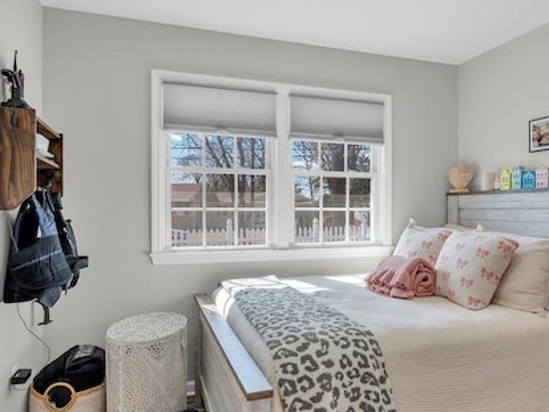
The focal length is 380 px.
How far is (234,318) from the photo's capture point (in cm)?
205

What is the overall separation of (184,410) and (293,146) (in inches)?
80.2

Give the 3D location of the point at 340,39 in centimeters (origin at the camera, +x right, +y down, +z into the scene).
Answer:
(53, -131, 297)

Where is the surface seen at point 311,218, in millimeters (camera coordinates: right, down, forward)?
(322, 109, 3207)

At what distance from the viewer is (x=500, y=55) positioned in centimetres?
307

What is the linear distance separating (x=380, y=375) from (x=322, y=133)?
209cm

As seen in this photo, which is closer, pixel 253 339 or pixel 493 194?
pixel 253 339

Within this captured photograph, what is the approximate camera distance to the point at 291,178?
3.10 metres

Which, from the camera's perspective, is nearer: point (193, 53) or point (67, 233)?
point (67, 233)

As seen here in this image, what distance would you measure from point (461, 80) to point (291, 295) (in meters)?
2.72

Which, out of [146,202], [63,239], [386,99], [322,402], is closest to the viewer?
[322,402]

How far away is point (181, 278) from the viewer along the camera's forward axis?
279 centimetres

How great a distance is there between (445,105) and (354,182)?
1.17 metres

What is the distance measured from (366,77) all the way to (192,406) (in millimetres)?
2880

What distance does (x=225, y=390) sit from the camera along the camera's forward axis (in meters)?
1.81

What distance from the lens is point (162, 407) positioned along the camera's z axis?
2.14 metres

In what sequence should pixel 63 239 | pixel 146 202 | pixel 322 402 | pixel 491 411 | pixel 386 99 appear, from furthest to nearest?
pixel 386 99, pixel 146 202, pixel 63 239, pixel 491 411, pixel 322 402

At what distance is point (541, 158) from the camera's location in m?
2.75

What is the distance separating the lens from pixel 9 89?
1943mm

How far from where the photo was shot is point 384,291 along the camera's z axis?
2343 millimetres

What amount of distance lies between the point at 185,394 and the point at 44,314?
0.96m

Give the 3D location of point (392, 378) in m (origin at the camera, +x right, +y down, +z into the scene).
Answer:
(0.50, 0.72, 1.56)

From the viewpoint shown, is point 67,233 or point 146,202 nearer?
point 67,233
